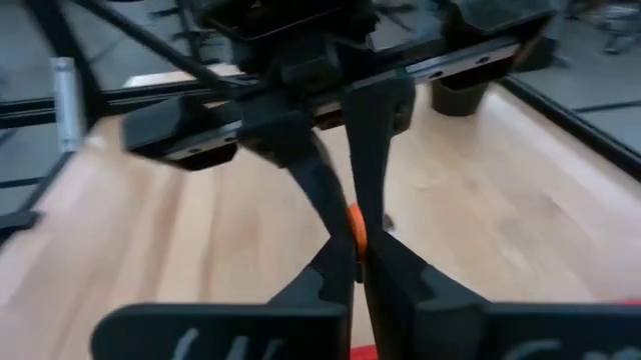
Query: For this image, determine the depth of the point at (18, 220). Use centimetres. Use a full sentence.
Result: The estimated depth of the point at (18, 220) from the camera is 36.4 cm.
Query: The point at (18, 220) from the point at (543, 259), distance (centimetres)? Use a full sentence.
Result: The estimated distance from the point at (543, 259) to the point at (18, 220) is 55.5 cm.
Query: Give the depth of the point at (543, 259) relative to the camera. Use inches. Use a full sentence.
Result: The point at (543, 259) sits 11.9 in from the camera.
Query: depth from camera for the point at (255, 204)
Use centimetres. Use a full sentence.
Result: From the lens, the point at (255, 204) is about 37.6 cm away.
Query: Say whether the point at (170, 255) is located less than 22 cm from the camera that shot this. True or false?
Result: False.
